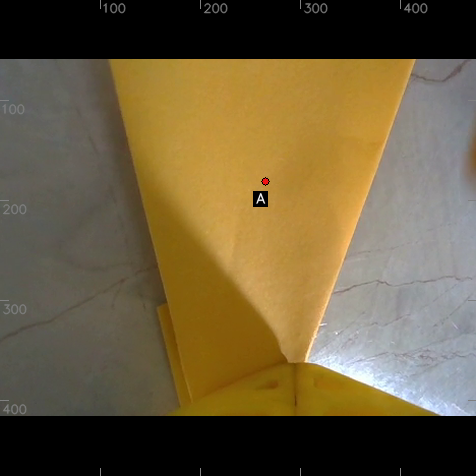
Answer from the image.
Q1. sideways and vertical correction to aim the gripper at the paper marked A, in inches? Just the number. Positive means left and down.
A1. 0, -2

